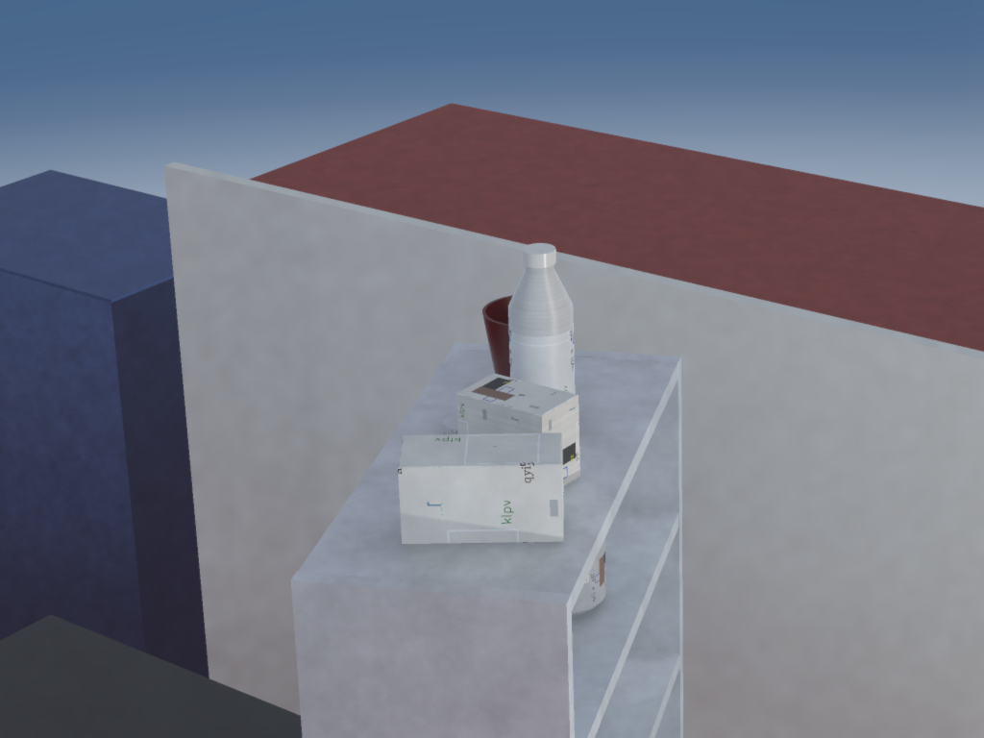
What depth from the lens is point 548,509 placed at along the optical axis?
206.5cm

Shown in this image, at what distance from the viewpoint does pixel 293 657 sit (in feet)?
11.763

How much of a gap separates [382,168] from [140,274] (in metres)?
3.433

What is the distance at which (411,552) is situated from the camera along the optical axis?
6.787 feet

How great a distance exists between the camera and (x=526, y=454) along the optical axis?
207.0 cm

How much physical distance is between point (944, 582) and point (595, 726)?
0.800 meters

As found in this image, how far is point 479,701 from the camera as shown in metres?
2.028

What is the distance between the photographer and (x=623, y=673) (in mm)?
2524

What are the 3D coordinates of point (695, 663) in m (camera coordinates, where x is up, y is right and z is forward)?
(-0.368, 0.254, 3.086)

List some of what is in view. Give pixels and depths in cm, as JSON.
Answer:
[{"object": "box", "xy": [481, 488], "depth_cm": 205.9}]

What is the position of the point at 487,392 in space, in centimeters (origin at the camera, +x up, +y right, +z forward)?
(-2.1, -0.4, 217.5)

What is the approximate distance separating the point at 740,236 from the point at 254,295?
3862 millimetres

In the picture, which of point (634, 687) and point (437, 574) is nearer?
point (437, 574)

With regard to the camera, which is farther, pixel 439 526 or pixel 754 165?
pixel 754 165

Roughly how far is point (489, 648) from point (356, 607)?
115 millimetres

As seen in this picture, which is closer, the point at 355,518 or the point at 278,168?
the point at 355,518

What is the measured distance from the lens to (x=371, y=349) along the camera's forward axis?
3275 millimetres

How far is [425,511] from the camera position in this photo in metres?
2.069
